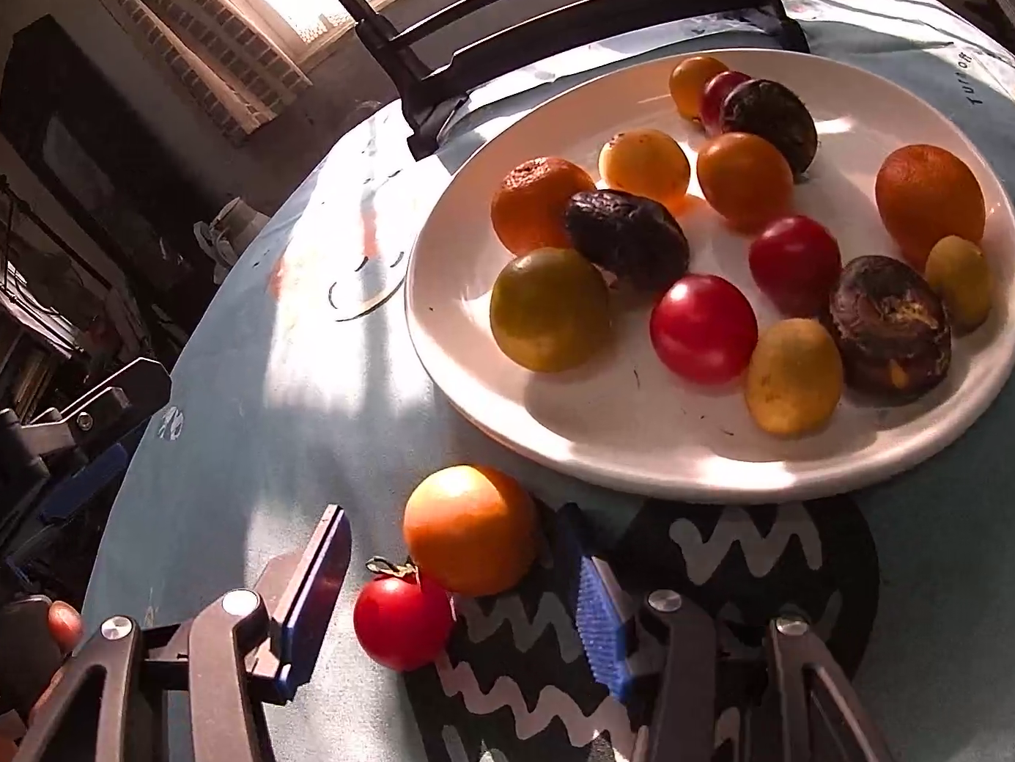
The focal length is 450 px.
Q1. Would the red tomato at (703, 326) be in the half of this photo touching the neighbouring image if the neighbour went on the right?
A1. yes

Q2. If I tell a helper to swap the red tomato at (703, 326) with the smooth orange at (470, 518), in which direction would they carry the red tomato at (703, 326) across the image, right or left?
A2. left

